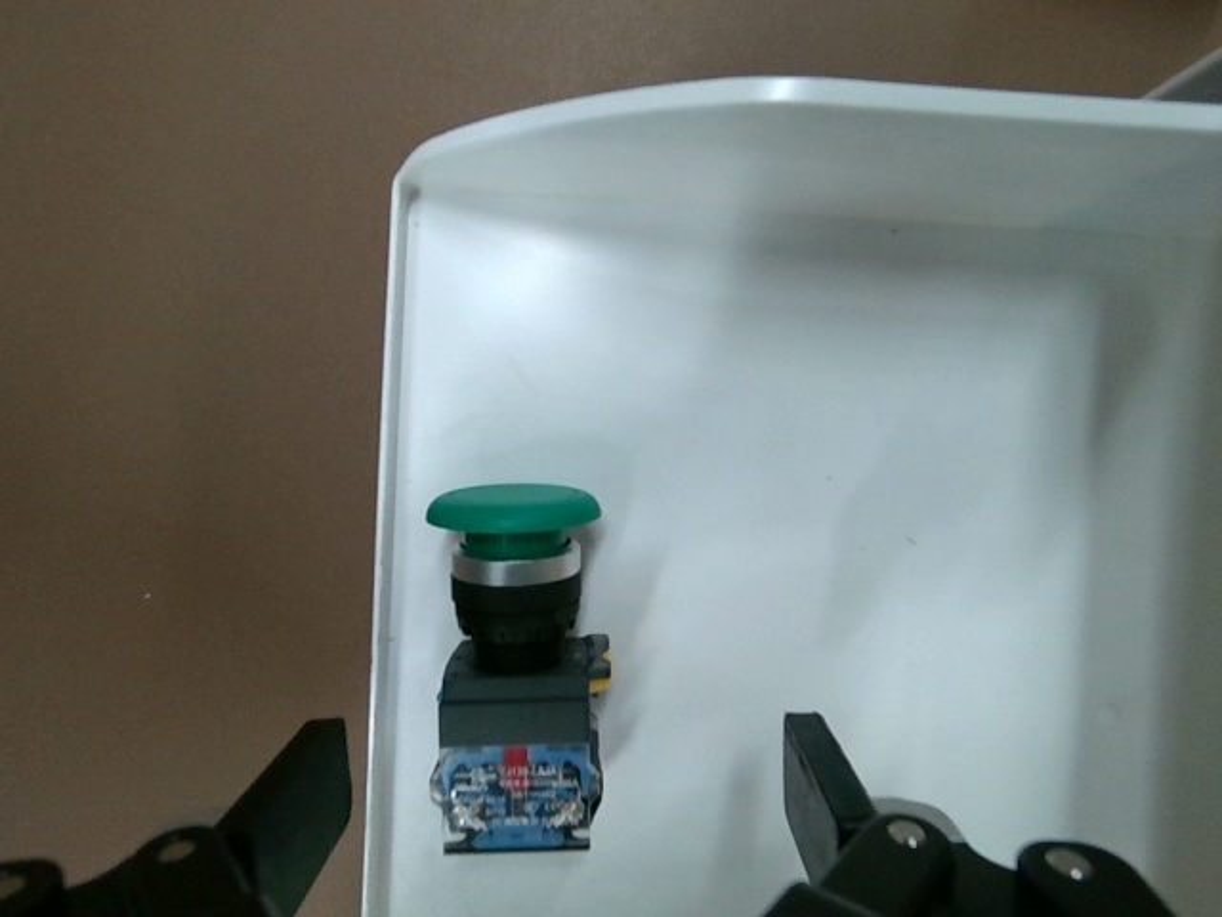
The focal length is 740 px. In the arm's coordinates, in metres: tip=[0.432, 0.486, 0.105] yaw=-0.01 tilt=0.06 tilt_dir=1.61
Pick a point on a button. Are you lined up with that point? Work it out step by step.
Button: pixel (510, 660)
Spot straight below the gripper: (571, 693)
Error right in the image ~ -0.016 m
Error up in the image ~ 0.007 m
Image right, in the arm's axes = (cos(yaw), sin(yaw)) = (cos(-0.01), sin(-0.01)) = (1.000, -0.010)
Image up, in the arm's axes = (-sin(yaw), cos(yaw)) = (0.010, 1.000)
Move = error right * image right + error up * image up = -0.016 * (1.000, -0.010) + 0.007 * (0.010, 1.000) = (-0.016, 0.007) m
Goal = tip + move = (0.432, 0.486) + (-0.016, 0.007) = (0.416, 0.493) m
Distance to move = sqrt((-0.016)**2 + 0.007**2) = 0.017 m
Lined up (within 0.02 m)? 0.017 < 0.02, so yes
